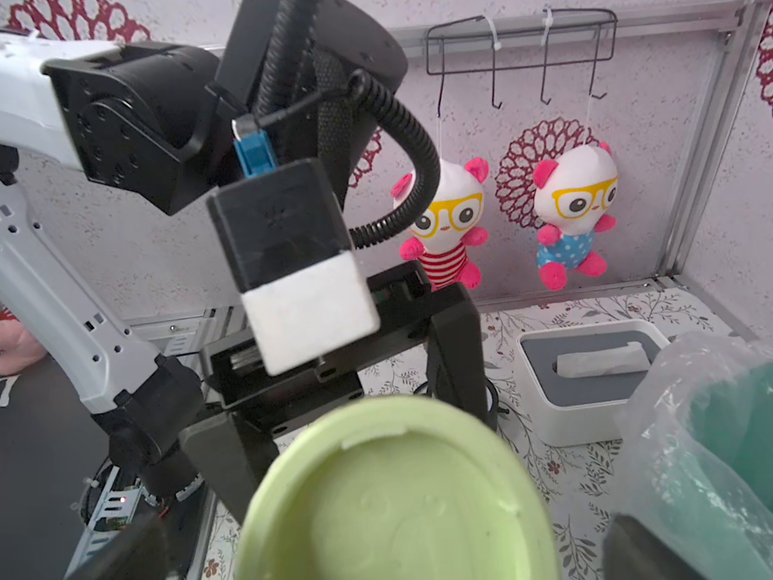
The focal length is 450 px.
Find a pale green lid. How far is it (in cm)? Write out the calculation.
Location: (398, 571)
Opposite edges: (239, 546), (554, 546)
Apparent size = 554 - 239 = 315 px
Actual size ≈ 7.0 cm
Depth = focal length · actual size / apparent size = 450 · 7.0 / 315 = 10.0 cm
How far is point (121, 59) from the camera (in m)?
0.229
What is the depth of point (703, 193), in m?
0.718
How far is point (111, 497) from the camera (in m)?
0.503
